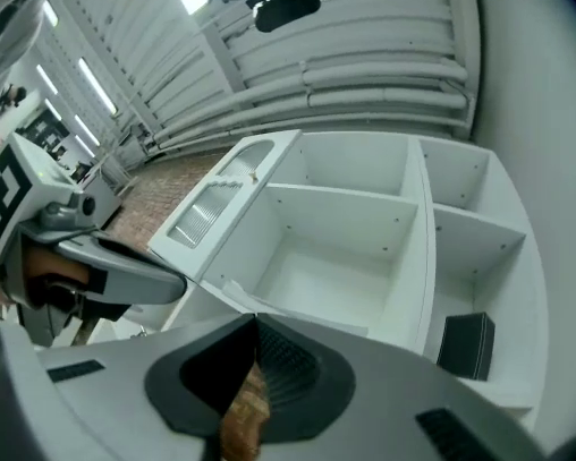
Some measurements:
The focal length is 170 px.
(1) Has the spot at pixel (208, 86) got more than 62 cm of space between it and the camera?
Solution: Yes
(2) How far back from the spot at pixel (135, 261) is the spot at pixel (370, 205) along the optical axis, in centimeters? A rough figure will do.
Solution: Approximately 30 cm.
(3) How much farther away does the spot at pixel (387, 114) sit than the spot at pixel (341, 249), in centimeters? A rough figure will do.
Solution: Just about 37 cm.
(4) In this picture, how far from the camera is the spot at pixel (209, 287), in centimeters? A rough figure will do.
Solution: Approximately 32 cm.
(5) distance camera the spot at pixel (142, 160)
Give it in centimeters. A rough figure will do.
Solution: Around 279 cm.
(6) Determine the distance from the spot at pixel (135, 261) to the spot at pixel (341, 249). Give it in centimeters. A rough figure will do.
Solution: My estimate is 56 cm.
